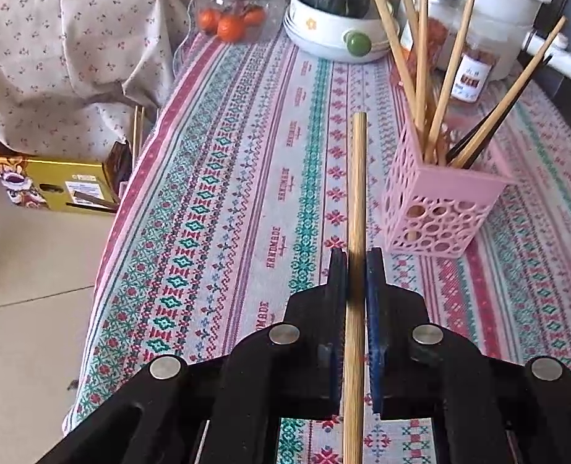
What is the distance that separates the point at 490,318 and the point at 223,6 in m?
0.511

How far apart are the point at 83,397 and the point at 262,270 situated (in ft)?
0.551

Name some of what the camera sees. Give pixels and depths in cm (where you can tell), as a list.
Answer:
- patterned tablecloth (248, 196): 34.1 cm
- wooden chopstick (357, 189)
- pink holder (442, 206): 26.2 cm

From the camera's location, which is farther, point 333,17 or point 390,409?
point 333,17

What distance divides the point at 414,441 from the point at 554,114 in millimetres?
552

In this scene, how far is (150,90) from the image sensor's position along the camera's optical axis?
2.108ft

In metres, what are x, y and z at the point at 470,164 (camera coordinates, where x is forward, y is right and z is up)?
(0.273, 0.145, 0.051)

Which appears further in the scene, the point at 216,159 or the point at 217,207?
the point at 216,159

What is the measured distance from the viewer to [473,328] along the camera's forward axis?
0.268 metres

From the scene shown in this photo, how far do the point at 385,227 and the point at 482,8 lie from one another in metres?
0.353

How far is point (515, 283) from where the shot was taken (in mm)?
295

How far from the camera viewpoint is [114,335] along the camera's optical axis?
0.245 metres

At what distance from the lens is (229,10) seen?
1.576ft

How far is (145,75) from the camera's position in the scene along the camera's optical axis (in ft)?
1.975

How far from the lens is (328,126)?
0.410 metres

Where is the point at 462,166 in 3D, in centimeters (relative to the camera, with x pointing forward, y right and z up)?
(27.2, 13.7, 4.9)

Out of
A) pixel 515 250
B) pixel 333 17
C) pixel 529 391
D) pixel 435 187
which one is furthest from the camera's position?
pixel 333 17

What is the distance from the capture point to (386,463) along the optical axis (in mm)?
206
